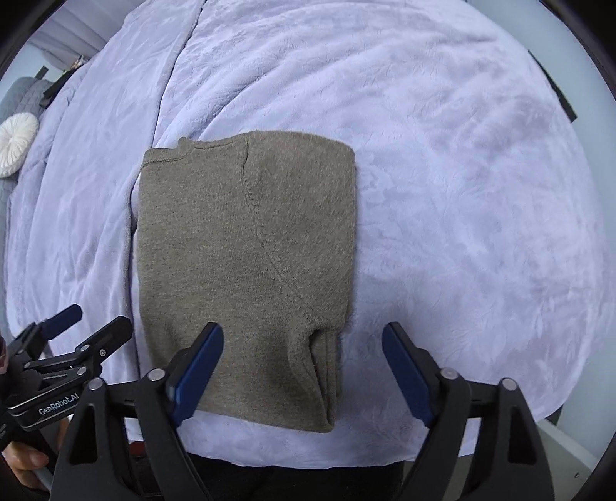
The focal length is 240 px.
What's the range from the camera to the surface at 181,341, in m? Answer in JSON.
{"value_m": 0.196}
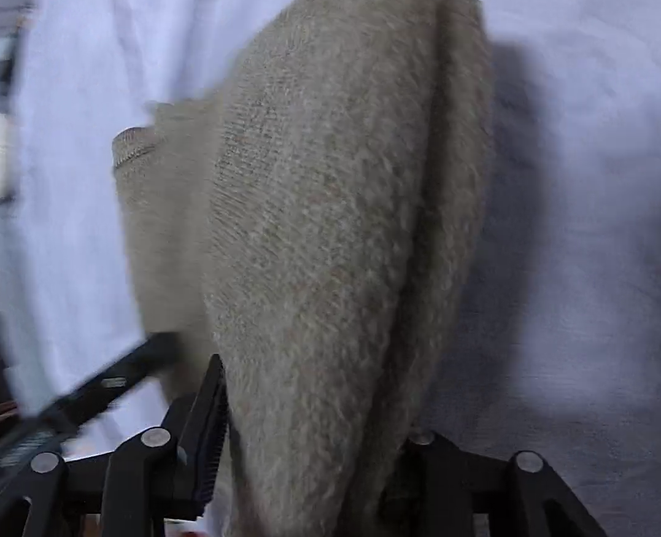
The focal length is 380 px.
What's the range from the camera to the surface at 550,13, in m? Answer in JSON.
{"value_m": 0.093}
